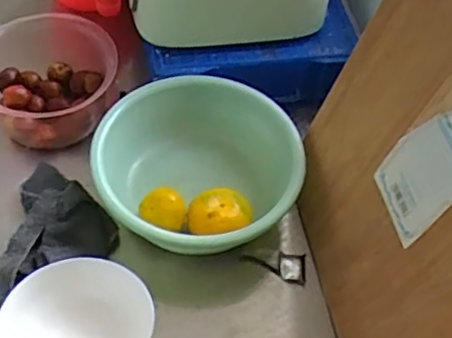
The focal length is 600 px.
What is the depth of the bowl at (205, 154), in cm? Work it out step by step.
Edges: (89, 162), (306, 162)
True size ≈ 24.7 cm
Apparent size = 306 - 89 = 217 px
Depth = focal length · true size / apparent size = 600 · 24.7 / 217 = 68.3 cm
